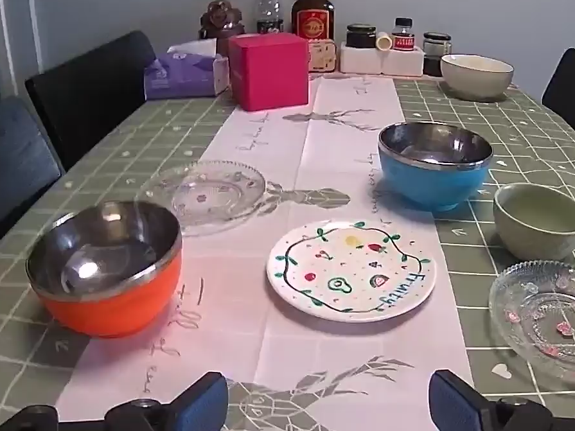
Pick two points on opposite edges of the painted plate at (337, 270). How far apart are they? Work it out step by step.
Real size: about 14.7 cm
Edges: (266, 271), (435, 271)
Size in the image = 435 - 266 = 169 px
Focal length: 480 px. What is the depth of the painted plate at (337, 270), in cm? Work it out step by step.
Depth = focal length * real size / size in the image = 480 * 14.7 / 169 = 41.8 cm
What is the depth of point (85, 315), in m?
0.31
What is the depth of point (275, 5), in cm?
98.2
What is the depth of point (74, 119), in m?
0.69
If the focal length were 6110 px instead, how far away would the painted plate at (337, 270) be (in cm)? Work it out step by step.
Depth = focal length * real size / size in the image = 6110 * 14.7 / 169 = 531.5 cm
